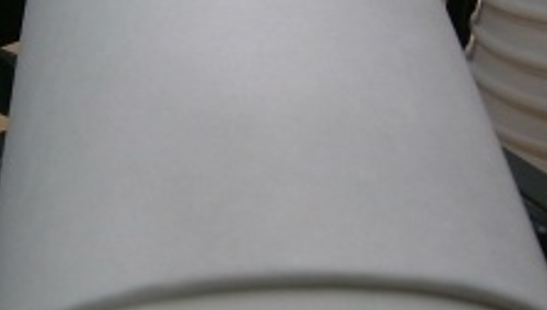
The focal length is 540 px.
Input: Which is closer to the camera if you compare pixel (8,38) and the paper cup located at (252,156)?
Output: the paper cup located at (252,156)
